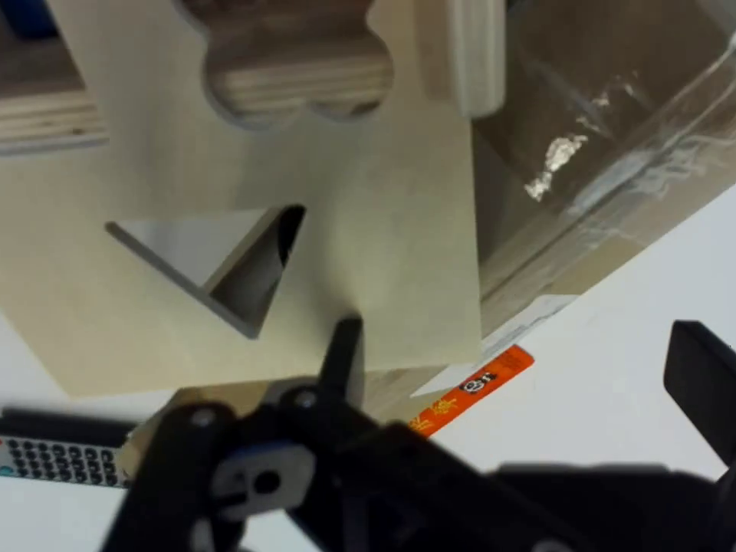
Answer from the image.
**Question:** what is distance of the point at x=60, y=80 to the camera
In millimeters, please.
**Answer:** Approx. 124 mm

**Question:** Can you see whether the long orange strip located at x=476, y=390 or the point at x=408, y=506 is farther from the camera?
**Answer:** The long orange strip located at x=476, y=390

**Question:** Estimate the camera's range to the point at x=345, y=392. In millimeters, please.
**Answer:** Approx. 124 mm

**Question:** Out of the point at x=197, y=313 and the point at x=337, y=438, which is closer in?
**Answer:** The point at x=337, y=438

